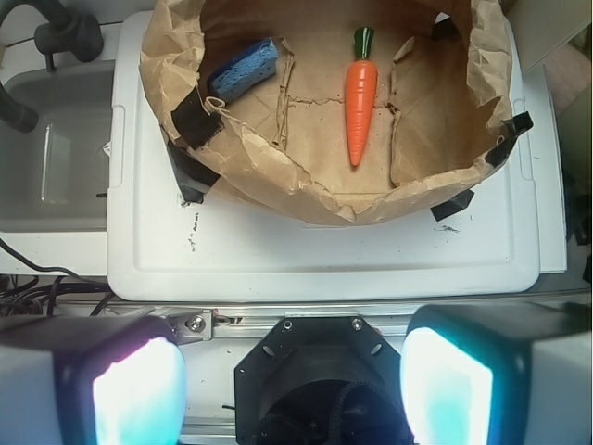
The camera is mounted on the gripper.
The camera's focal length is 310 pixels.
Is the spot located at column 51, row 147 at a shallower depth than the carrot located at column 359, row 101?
no

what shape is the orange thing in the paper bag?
long, tapering to a point

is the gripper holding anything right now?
no, nothing

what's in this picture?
An open brown paper bag with a toy carrot and a blue sponge inside sits on a white plastic surface next to a grey sink, with the gripper at the bottom of the view.

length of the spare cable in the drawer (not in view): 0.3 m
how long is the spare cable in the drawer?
The spare cable is 0.3 m long.

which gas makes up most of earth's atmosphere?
nitrogen

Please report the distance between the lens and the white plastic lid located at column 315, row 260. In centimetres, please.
27.9

